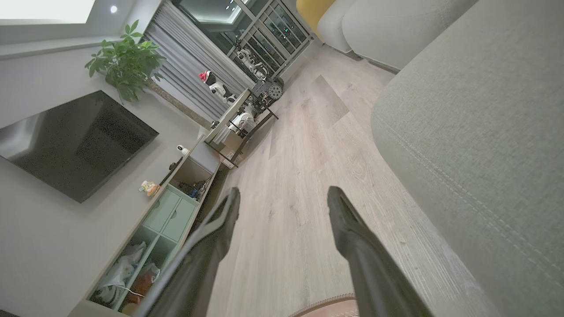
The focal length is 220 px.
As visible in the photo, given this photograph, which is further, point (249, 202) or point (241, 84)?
point (241, 84)

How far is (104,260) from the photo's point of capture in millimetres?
1456

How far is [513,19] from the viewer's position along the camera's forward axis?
0.917ft

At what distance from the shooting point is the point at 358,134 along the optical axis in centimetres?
105.2

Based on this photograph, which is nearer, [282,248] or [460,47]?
[460,47]

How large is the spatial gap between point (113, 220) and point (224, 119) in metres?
1.256

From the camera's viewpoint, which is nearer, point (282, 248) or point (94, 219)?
point (282, 248)

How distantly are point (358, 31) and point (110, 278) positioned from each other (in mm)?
1960

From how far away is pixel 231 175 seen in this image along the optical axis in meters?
2.405

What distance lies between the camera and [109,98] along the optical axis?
2.273 meters

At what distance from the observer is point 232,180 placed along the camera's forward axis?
222.3 centimetres

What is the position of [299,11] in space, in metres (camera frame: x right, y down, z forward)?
(0.204, -1.664, 2.470)

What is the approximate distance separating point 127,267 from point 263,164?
115.0 centimetres

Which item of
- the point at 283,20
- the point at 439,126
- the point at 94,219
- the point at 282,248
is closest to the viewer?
the point at 439,126

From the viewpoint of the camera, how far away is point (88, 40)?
2.767 metres

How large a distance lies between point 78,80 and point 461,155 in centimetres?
326.1

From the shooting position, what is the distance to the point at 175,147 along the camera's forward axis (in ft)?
8.463

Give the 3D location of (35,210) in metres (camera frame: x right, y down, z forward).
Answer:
(-1.586, 0.332, 1.347)

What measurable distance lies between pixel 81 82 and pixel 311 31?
117.61 inches

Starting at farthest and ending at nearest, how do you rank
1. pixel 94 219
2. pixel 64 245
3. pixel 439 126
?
1. pixel 94 219
2. pixel 64 245
3. pixel 439 126

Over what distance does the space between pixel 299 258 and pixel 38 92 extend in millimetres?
2724

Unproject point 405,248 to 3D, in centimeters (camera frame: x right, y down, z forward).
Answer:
(31.9, 23.5, 56.6)

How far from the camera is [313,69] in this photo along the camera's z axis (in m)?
2.638
